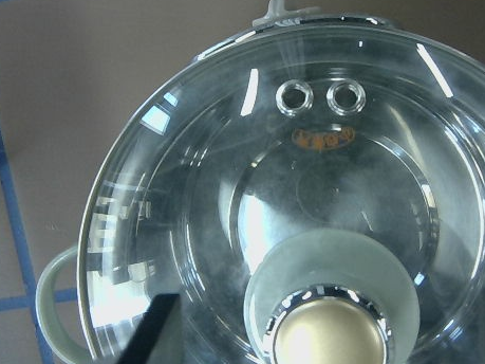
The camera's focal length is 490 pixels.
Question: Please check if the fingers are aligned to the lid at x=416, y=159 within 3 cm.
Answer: no

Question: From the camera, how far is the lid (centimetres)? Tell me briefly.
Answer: 29.2 cm or so.

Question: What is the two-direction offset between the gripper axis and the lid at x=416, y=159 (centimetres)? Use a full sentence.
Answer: The gripper should go 6.3 cm to the right and 2.3 cm up.

